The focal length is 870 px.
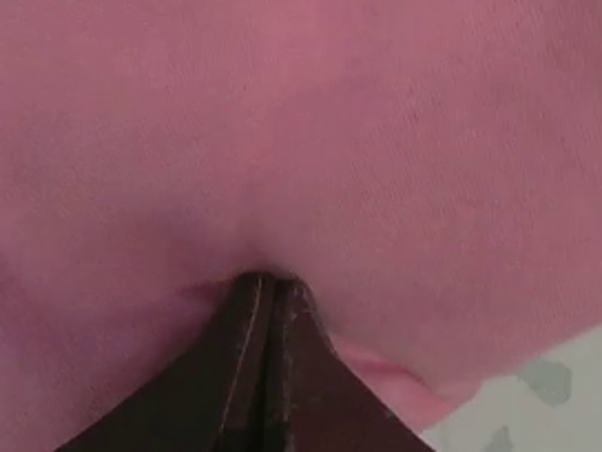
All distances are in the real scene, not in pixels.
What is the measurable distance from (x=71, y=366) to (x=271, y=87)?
5.2cm

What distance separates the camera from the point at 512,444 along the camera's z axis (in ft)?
0.617

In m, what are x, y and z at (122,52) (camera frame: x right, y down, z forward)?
(-0.025, -0.025, 0.122)

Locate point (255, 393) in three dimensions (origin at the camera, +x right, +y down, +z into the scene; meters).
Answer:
(-0.005, 0.018, 0.098)

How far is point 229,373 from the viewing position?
0.099 meters

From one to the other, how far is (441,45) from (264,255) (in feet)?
0.142

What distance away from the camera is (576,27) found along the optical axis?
133 mm

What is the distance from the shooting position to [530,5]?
0.132 metres

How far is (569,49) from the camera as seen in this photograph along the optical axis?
0.133 meters

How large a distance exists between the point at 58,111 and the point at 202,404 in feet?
0.172

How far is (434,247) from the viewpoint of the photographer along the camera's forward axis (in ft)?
0.458

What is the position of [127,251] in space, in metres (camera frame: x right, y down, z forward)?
(-0.026, 0.004, 0.132)

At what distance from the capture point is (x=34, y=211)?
12.7 centimetres

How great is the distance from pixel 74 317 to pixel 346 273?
0.043m

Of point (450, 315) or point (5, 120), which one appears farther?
point (450, 315)

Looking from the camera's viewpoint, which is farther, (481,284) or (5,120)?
(481,284)

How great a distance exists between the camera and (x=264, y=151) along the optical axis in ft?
0.434

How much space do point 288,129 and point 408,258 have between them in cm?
2.9

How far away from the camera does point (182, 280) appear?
13.5 centimetres
